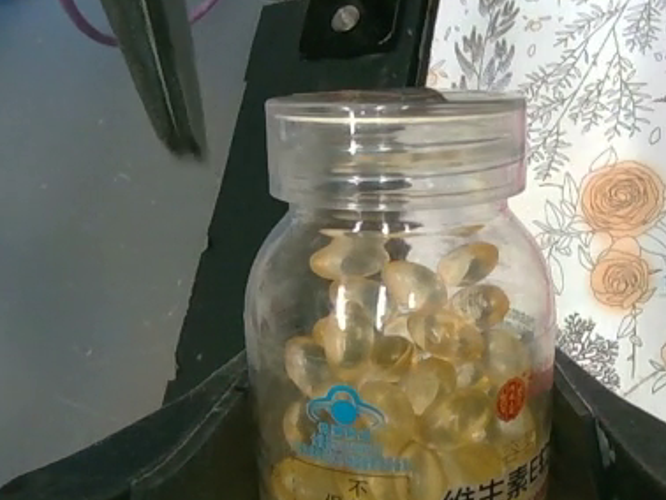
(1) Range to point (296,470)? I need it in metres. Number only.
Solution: 0.101
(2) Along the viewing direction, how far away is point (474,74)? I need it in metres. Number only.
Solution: 0.386
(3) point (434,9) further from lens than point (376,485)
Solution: yes
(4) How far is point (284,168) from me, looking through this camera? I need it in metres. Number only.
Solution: 0.097
